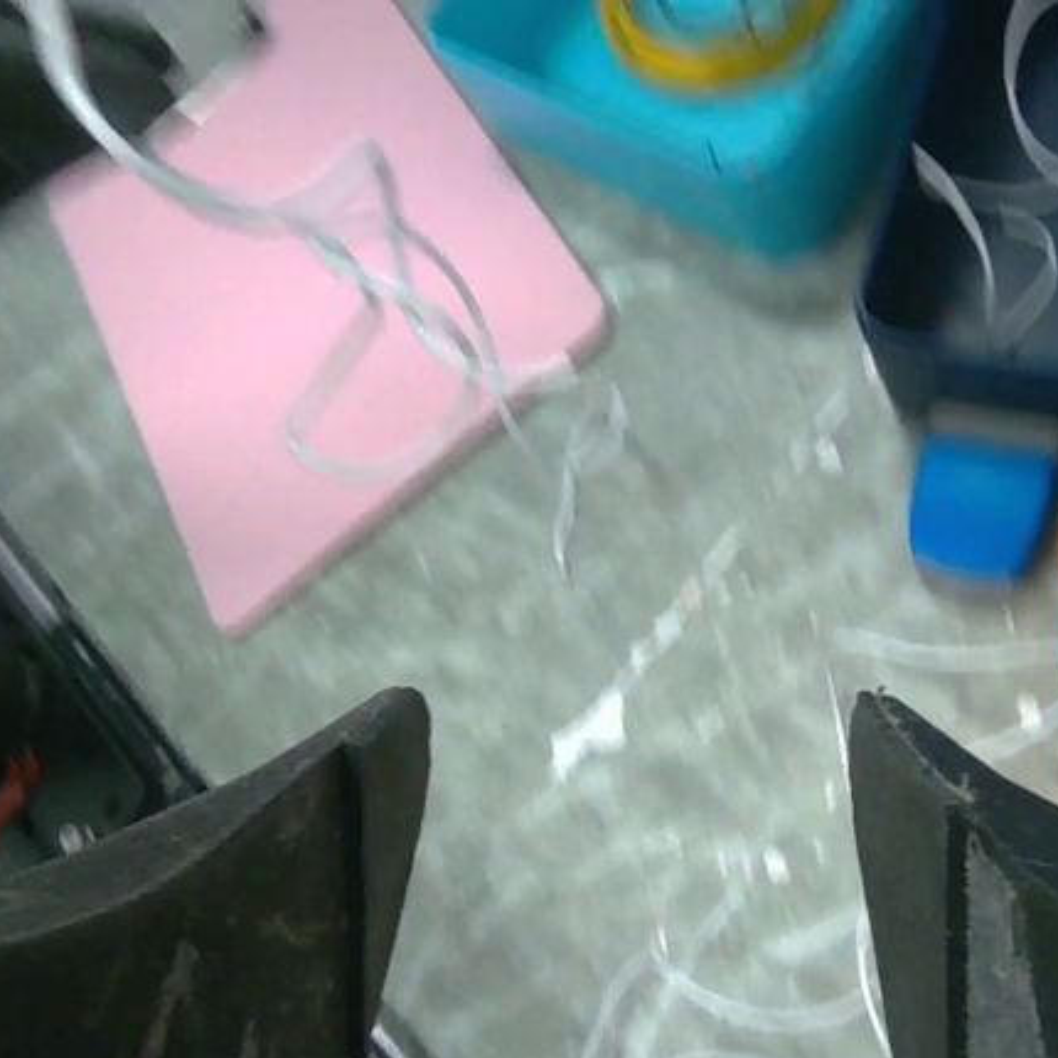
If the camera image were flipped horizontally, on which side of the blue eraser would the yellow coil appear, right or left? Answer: Right
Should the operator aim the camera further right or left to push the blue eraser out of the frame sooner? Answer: Left
